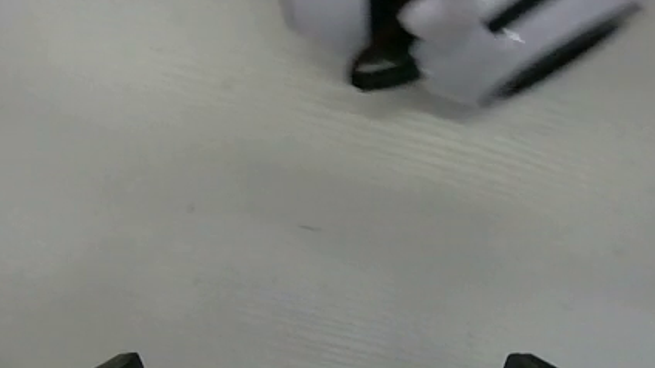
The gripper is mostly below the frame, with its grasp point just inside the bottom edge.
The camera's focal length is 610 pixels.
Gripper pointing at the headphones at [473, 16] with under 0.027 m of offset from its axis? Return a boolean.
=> False
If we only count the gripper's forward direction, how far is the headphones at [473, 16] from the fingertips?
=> 0.111 m.
